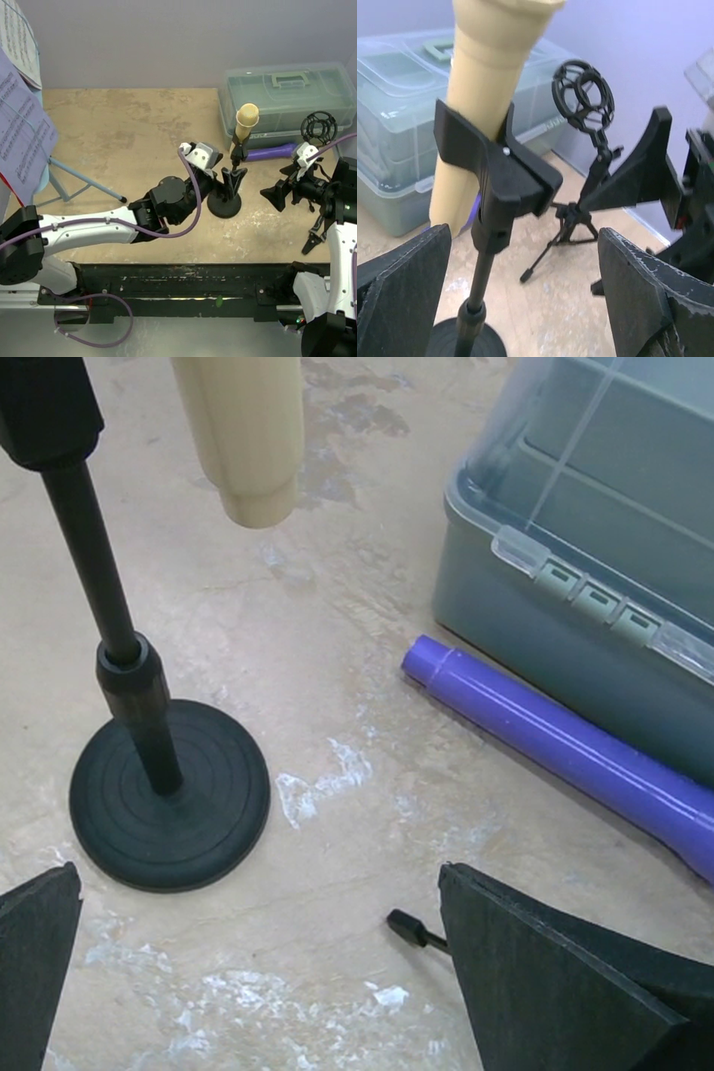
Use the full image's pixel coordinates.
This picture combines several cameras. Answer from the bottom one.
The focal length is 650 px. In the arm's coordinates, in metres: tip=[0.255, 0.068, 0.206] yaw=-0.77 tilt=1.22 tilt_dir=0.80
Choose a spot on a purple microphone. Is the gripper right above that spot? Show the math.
Purple microphone: pixel (609, 774)
Going straight down, the gripper lands at: (256, 978)
Error right in the image ≈ 0.188 m
Error up in the image ≈ 0.096 m
Image right, in the arm's axes = (cos(yaw), sin(yaw)) = (cos(-0.77), sin(-0.77)) = (0.718, -0.696)
Image up, in the arm's axes = (-sin(yaw), cos(yaw)) = (0.696, 0.718)
Move = error right × image right + error up × image up = 0.188 × (0.718, -0.696) + 0.096 × (0.696, 0.718) = (0.202, -0.062) m
Target = tip + move = (0.255, 0.068) + (0.202, -0.062) = (0.457, 0.006) m
Length of the move = √(0.202² + (-0.062)²) = 0.211 m
Lined up (within 0.02 m)? 0.211 ≥ 0.02, so no
